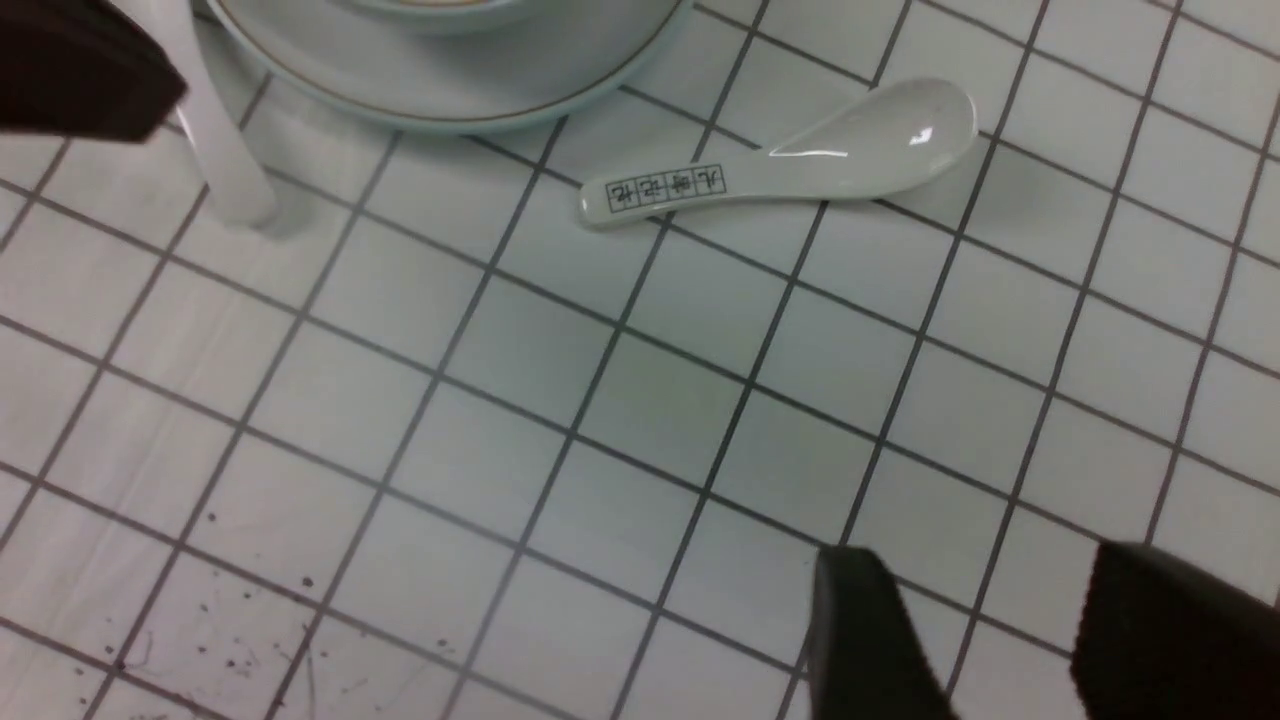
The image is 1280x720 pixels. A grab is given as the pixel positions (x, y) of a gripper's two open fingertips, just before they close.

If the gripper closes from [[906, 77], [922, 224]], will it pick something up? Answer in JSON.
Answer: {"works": true}

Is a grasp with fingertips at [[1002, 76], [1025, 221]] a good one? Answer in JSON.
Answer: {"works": false, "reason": "misses"}

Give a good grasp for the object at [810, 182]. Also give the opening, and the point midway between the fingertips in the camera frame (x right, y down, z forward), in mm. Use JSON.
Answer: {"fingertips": [[824, 57], [860, 261]], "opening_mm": 76, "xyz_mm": [64, -77, 320]}

